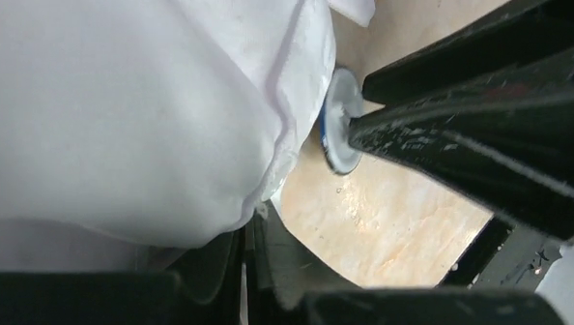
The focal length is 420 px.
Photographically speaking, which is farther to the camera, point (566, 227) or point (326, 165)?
point (326, 165)

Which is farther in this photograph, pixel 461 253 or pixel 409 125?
pixel 461 253

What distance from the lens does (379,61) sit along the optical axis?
0.190 metres

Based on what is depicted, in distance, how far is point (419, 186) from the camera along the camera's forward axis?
244 mm

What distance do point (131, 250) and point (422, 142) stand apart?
0.106 metres

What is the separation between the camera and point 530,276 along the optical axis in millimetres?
415

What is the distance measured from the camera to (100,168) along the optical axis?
0.118 meters

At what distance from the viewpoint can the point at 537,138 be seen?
0.136 meters

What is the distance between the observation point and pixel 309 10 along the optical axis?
0.148 m

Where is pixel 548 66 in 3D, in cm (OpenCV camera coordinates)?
(7.0, -2.6, 11.8)

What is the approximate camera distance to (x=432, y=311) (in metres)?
0.034

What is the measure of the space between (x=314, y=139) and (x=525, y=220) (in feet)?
0.260

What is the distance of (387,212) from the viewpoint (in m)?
0.228

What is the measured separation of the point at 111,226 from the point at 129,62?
0.050 m

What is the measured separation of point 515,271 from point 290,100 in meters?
0.329

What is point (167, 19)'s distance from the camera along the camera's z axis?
11.9 centimetres

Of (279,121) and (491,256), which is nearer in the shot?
(279,121)

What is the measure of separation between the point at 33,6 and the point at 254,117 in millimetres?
70

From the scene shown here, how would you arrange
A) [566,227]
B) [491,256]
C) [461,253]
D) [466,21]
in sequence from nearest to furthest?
[566,227], [466,21], [461,253], [491,256]

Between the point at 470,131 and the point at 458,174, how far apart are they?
2.2 centimetres

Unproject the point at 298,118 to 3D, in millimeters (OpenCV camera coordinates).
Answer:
(4, -16, 155)

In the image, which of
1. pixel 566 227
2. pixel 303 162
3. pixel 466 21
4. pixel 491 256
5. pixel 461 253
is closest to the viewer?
pixel 566 227

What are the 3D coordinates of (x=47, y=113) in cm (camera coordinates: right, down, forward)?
(-6.4, -1.3, 10.6)
